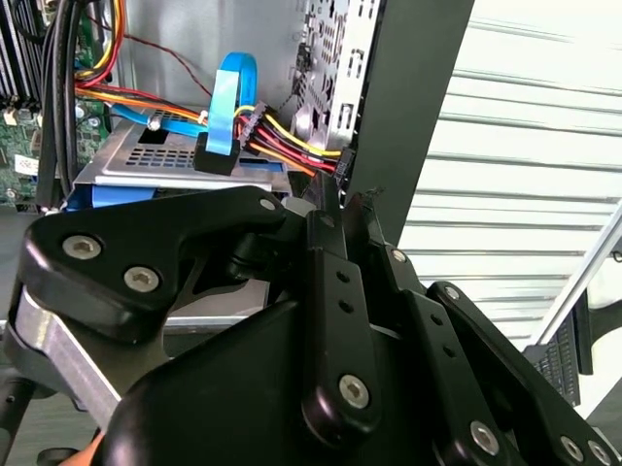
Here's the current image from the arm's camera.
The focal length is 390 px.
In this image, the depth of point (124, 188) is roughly 19.6 cm.
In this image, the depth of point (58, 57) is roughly 21.4 cm.
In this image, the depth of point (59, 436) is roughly 178.8 cm.
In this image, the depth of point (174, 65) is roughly 29.9 cm.
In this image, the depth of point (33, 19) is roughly 24.7 cm.
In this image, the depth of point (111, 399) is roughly 6.1 cm.
